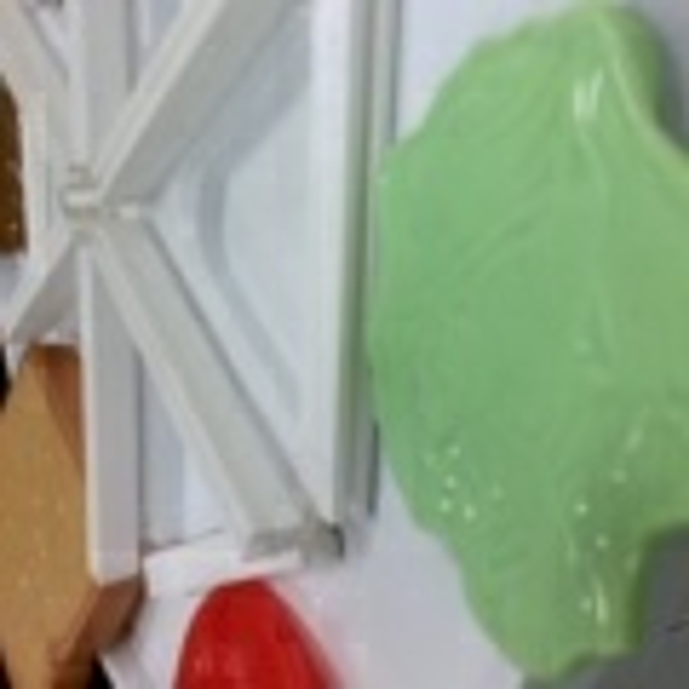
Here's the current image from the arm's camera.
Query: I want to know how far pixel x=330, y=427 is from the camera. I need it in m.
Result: The camera is separated from pixel x=330, y=427 by 0.134 m.
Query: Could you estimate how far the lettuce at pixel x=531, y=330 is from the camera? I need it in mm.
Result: From where the picture was taken, the lettuce at pixel x=531, y=330 is about 92 mm away.
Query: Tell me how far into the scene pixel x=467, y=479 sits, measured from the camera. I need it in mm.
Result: Pixel x=467, y=479 lies at roughly 107 mm from the camera.
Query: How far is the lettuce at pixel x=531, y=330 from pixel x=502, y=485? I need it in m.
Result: Measured in 3D, the distance from the lettuce at pixel x=531, y=330 to pixel x=502, y=485 is 0.019 m.
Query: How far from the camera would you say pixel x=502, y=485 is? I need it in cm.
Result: The depth of pixel x=502, y=485 is 9.9 cm.
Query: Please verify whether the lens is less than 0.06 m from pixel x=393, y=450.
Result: No.
